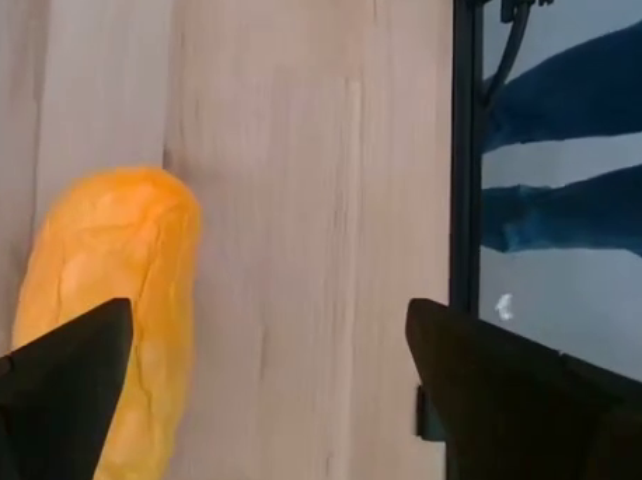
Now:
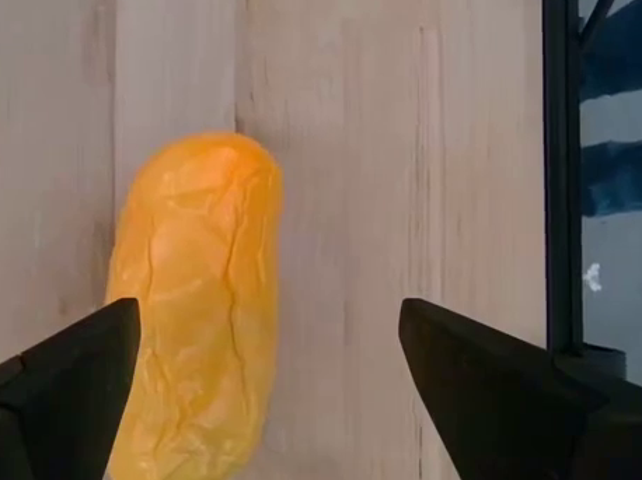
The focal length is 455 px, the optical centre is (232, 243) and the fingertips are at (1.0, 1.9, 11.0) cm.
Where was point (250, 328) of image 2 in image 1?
[157, 364]
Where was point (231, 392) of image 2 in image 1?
[138, 427]
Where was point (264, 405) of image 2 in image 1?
[170, 440]
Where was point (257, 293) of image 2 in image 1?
[166, 330]
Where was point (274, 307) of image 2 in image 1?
[184, 343]
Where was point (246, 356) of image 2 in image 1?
[153, 392]
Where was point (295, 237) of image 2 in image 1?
[214, 270]
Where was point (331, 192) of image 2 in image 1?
[252, 229]
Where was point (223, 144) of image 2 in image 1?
[142, 181]
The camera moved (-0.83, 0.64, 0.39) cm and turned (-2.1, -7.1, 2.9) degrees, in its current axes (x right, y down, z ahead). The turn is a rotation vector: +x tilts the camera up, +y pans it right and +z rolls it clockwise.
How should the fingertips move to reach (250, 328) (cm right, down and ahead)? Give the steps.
Same point in image 1: (157, 364)
Lens distortion: small
Corrected for the turn = (157, 364) rotated by (2.1, 7.1, -2.9) degrees = (220, 347)
Parallax in x = 220 - 250 = -30 px
Pixels from centre = 220 - 232 = -12 px
Depth = (focal length × move right - pixels from centre × move ahead) / parallax = (455 × (-0.83) - (-12) × 0.39) / (-30) = (-377.65 - (-4.68)) / (-30) = -372.97 / (-30) = 12.4 cm
Right of the camera = (x - centre x) × depth / focal length = (250 - 232) × 12.4 / 455 = 0.5 cm
Down from the camera = (y - centre y) × depth / focal length = (328 - 243) × 12.4 / 455 = 2.3 cm
From the fingertips = (right, down, depth) - fingertips = (0.5, 2.3, 12.4) - (1.0, 1.9, 11.0) = (-0.5, 0.4, 1.4) cm
Is that point where the fingertips would close? maybe
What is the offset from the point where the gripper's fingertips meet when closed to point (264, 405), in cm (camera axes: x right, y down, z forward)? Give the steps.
Same point in image 1: (170, 440)
Lens distortion: small
Corrected for the turn = (170, 440) rotated by (2.1, 7.1, -2.9) degrees = (237, 420)
Parallax in x = 237 - 264 = -27 px
Pixels from centre = 237 - 232 = 5 px
Depth = (focal length × move right - pixels from centre × move ahead) / parallax = (455 × (-0.83) - 5 × 0.39) / (-27) = (-377.65 - 1.95) / (-27) = -379.6 / (-27) = 14.1 cm
Right of the camera = (x - centre x) × depth / focal length = (264 - 232) × 14.1 / 455 = 1.0 cm
Down from the camera = (y - centre y) × depth / focal length = (405 - 243) × 14.1 / 455 = 5.0 cm
From the fingertips = (right, down, depth) - fingertips = (1.0, 5.0, 14.1) - (1.0, 1.9, 11.0) = (0.0, 3.1, 3.1) cm
Is that point where the fingertips would close? no
